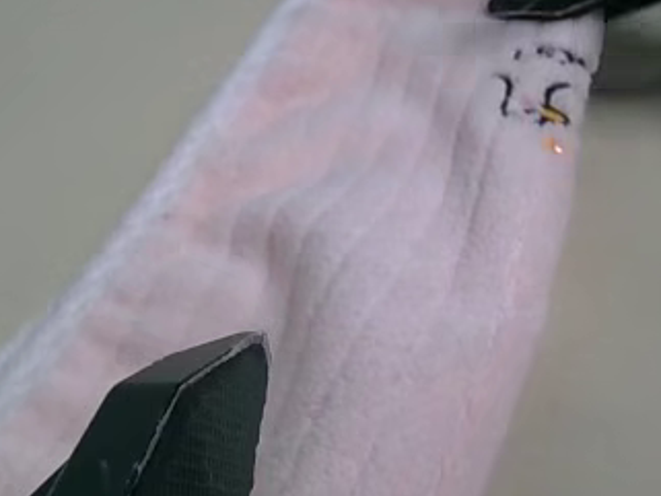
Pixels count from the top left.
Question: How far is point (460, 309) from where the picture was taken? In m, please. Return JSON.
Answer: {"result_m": 0.178}

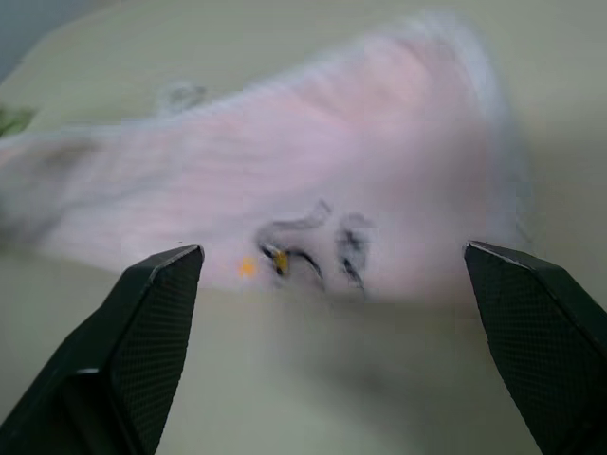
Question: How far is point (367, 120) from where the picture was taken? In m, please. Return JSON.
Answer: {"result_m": 0.175}

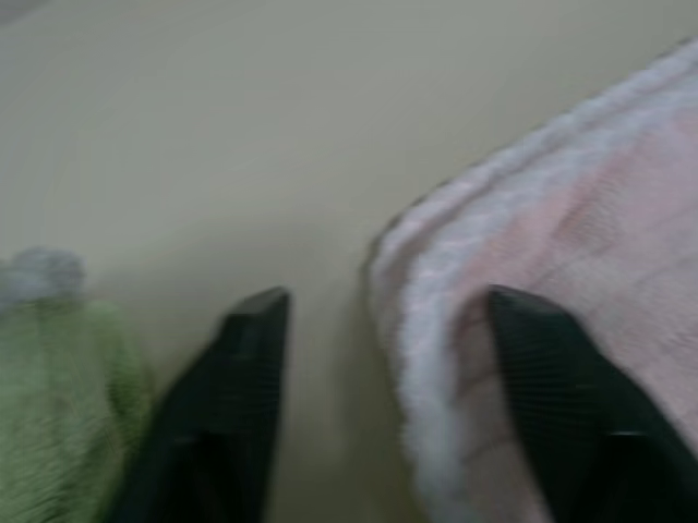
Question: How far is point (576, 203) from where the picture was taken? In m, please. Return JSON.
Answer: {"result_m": 0.106}

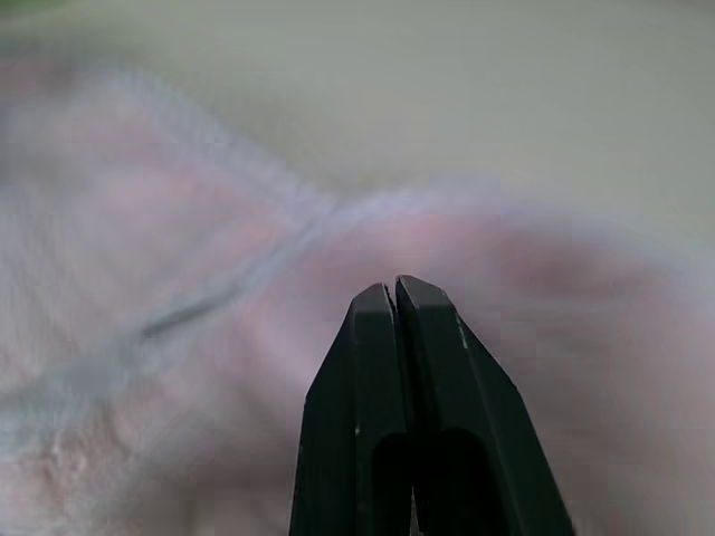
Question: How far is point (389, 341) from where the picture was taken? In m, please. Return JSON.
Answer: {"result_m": 0.071}

